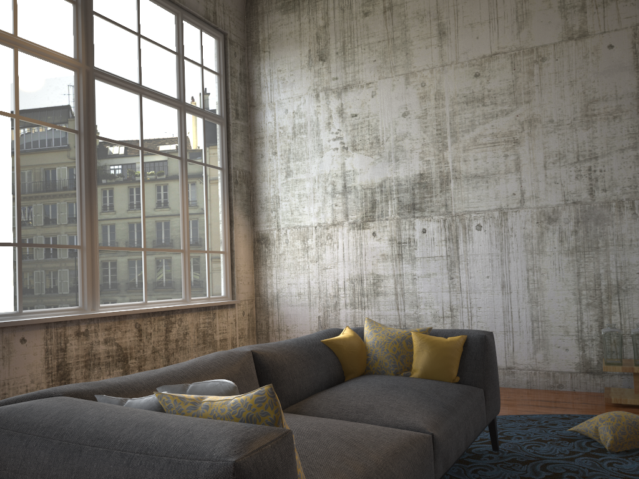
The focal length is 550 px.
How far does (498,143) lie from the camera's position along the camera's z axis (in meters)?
5.85

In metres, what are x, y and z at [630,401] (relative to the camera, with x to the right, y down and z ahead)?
(2.66, 1.24, 4.72)

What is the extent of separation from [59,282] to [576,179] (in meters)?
4.94

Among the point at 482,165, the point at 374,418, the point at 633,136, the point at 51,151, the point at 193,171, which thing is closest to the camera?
the point at 374,418

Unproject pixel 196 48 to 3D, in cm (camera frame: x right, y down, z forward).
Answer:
(-145, -247, 654)

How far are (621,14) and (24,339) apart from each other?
6.12 meters

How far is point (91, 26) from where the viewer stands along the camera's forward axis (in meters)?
5.13

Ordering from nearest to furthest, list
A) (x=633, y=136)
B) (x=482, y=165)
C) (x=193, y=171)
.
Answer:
(x=633, y=136) → (x=482, y=165) → (x=193, y=171)

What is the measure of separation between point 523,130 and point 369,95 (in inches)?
72.0

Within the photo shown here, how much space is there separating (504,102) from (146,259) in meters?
4.07

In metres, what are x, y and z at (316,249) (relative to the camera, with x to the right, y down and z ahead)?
(-0.04, -0.09, 6.83)

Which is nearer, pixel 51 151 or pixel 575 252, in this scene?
pixel 51 151

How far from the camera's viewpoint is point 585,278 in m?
5.45

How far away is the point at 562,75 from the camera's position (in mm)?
5575

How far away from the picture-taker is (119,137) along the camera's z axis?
17.8 ft

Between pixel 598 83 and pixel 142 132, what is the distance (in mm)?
4583

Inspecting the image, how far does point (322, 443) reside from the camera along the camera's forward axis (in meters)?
2.15

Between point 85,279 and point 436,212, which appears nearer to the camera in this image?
point 85,279

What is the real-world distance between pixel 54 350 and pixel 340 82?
435 centimetres

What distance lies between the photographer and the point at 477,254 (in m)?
5.94

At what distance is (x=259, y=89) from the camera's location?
7.25 meters

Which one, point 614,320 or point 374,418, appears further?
point 614,320

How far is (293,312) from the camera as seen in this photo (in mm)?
6962
